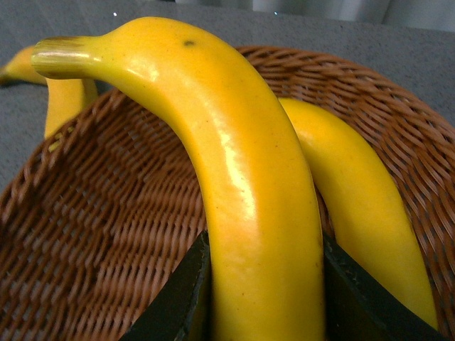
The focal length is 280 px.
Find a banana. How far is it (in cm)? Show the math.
Pixel: (354, 182)
Edges: (333, 224), (400, 196)
Apparent size = sqrt((400 - 333)^2 + (224 - 196)^2) = 73 px
Physical size ≈ 3.9 cm
Distance from the camera = focal length * physical size / apparent size = 280 * 3.9 / 73 = 15.0 cm
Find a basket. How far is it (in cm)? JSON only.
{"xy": [102, 212], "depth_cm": 19.0}
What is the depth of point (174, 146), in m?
0.227
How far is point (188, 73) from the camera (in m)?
0.086
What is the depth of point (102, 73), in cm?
10.3
